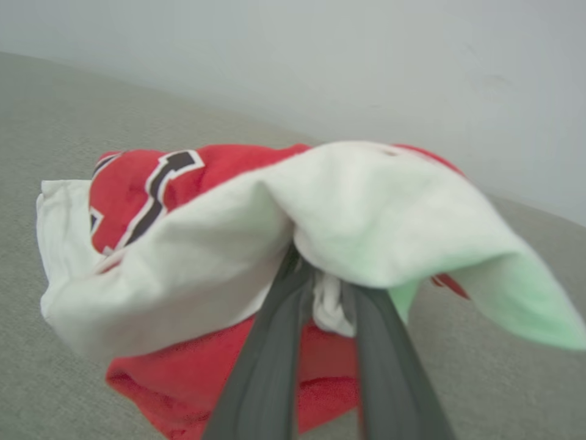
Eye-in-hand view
### How far does the point at (477, 115) lie from the point of view of this shot, in meters? Roughly is fine.
0.43 m.

### Tell me whether the point at (321, 69) is closer to the camera than the point at (566, 73). (Y/N)
N.

### Estimate how far from the lens the point at (445, 47) is. Measure in meters. Roughly is fine.
0.39 m.

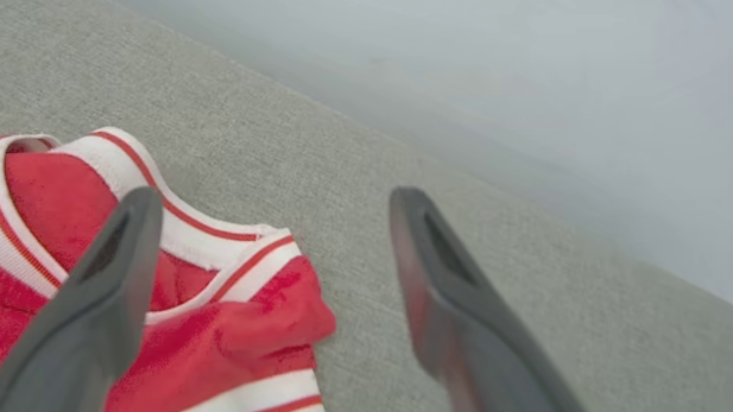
### How far does the point at (311, 198) lie from the point of view of this shot, in meters? Roughly is fine.
0.28 m.

### Tell me whether the point at (488, 55) is closer to the camera than the point at (103, 157). (Y/N)
N.

### Estimate how far from the lens the point at (225, 386) is. Measure in meters. Roughly is fine.
0.21 m.

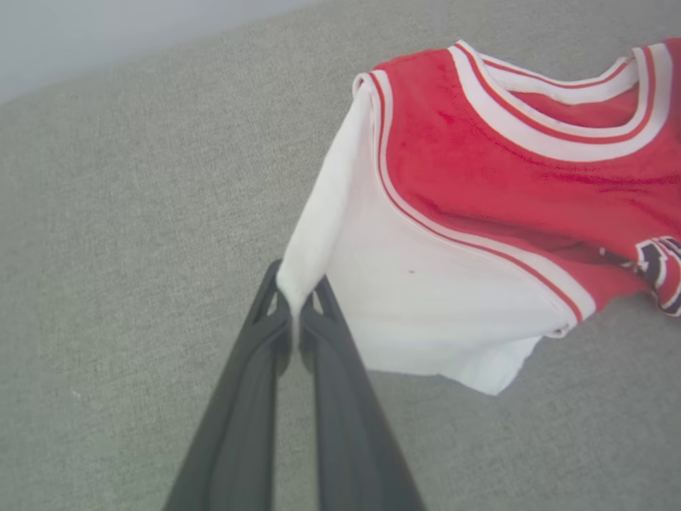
### How far does the point at (637, 291) lie from the point of view of this shot, in meters? Roughly is fine.
0.20 m.

### Tell me whether the point at (482, 482) is closer to the camera than the point at (237, 33). (Y/N)
Y.

### Estimate how far from the lens the point at (560, 427) is. Measure in meters. Roughly is fine.
0.18 m.

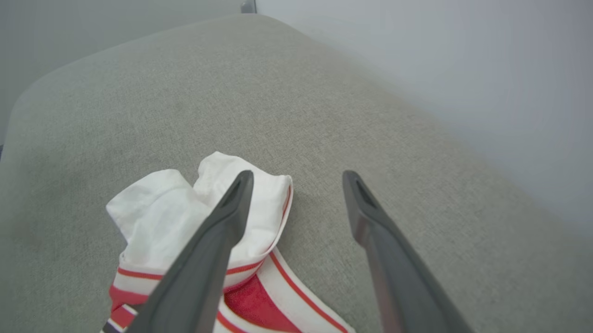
### How far does the point at (145, 146) lie from the point of view of this shot, in meters? Roughly is fine.
0.25 m.

### Tell me whether the point at (538, 192) is closer to the camera than the point at (147, 242). (Y/N)
N.

### Estimate how far from the lens the point at (63, 159) is. Measure in meters. Roughly is fine.
0.25 m.

